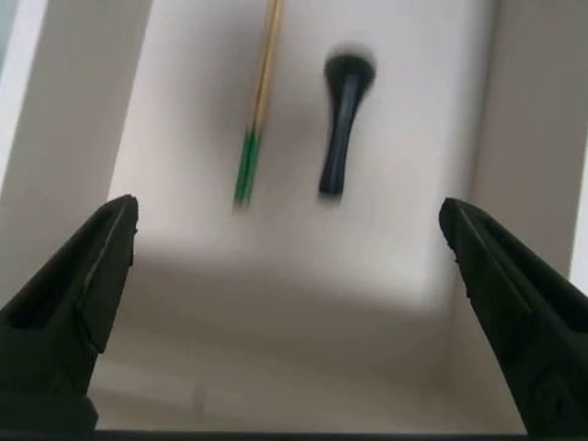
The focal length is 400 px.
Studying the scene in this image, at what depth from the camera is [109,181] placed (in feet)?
1.187

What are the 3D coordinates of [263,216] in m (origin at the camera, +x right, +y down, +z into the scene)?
(-0.029, -0.004, 0.376)

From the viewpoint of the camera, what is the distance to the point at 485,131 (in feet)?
1.207

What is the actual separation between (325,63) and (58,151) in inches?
9.91

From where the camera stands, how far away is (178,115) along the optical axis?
15.00 inches

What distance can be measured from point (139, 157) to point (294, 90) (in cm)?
16.3

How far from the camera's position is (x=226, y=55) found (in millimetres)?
386

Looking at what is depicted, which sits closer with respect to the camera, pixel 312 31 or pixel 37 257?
pixel 37 257

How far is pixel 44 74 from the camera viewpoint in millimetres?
246

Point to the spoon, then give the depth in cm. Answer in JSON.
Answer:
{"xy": [341, 116], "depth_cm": 37.5}

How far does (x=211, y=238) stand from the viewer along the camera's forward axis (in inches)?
14.65

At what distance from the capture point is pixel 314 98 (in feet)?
1.274

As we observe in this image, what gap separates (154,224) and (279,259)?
12.2cm

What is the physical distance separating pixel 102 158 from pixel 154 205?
63 millimetres

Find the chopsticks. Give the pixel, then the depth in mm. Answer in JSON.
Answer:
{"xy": [257, 110], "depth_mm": 382}

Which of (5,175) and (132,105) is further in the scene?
(132,105)

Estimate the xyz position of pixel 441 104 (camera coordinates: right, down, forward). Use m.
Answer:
(0.137, -0.108, 0.385)

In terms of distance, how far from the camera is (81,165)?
0.309 m

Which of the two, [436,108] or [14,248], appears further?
[436,108]
